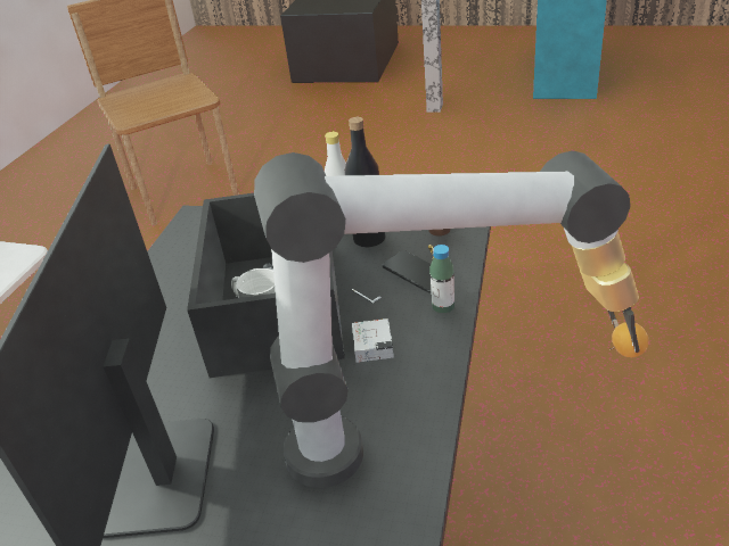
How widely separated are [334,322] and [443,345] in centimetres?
22.0

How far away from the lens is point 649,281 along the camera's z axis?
8.117 feet

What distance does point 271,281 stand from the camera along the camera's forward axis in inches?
58.03

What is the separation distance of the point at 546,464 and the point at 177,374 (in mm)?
1055

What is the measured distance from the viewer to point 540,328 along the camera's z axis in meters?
2.342

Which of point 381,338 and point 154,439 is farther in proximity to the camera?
point 381,338

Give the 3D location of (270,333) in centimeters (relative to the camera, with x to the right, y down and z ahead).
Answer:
(-17.2, 11.1, 130.8)

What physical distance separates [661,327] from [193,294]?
63.52 inches

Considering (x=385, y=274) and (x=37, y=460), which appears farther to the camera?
(x=385, y=274)

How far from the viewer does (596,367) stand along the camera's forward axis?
2177mm

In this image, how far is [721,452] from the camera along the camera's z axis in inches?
74.55

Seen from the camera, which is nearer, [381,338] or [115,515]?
[115,515]

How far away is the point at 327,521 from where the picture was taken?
3.561 feet

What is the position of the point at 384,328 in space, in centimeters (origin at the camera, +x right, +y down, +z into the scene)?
(3.8, 10.6, 137.7)

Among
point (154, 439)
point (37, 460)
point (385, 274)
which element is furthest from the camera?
point (385, 274)

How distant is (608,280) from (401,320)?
0.465 metres

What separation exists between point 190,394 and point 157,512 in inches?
10.22

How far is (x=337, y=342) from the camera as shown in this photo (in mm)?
1338

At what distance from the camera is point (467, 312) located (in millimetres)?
1436

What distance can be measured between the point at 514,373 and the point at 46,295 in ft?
5.264

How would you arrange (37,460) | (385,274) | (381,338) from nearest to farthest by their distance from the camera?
1. (37,460)
2. (381,338)
3. (385,274)

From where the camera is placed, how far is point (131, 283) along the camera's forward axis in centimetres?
114.8

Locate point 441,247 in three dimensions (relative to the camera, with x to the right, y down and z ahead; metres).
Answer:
(0.148, -0.049, 1.379)
